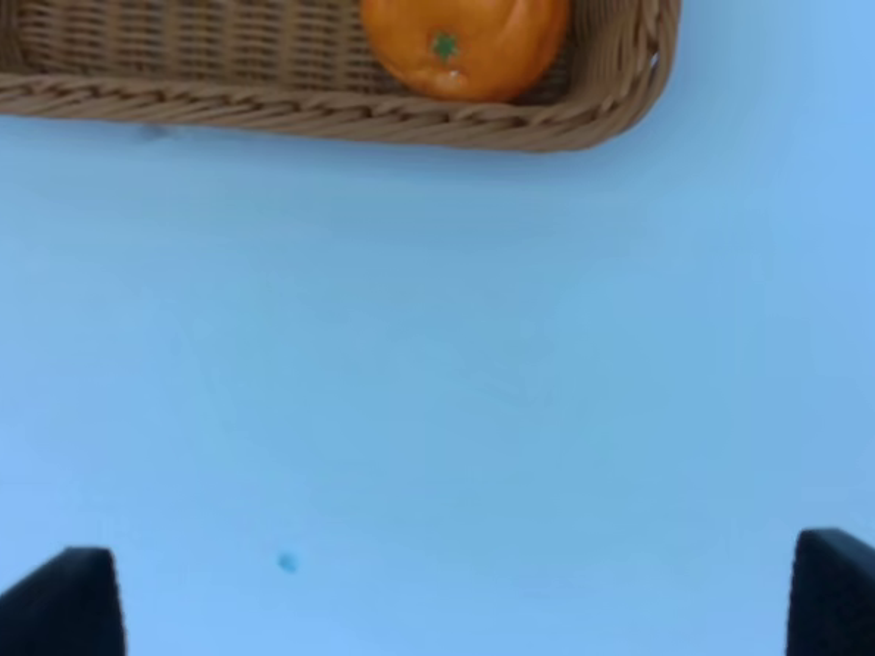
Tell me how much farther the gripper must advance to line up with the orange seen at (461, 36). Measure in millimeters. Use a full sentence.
The along-axis distance from the fingertips to the orange seen at (461, 36) works out to 255mm.

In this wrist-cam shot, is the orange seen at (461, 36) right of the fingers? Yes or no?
yes

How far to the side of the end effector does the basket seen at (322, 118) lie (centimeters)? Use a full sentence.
Seen from the wrist camera, the basket seen at (322, 118) is offset from the fingertips by 4.1cm left.

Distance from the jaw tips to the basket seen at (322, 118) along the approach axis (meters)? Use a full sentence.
The basket seen at (322, 118) lies ahead of the gripper tips, along the gripper axis, by 0.244m.

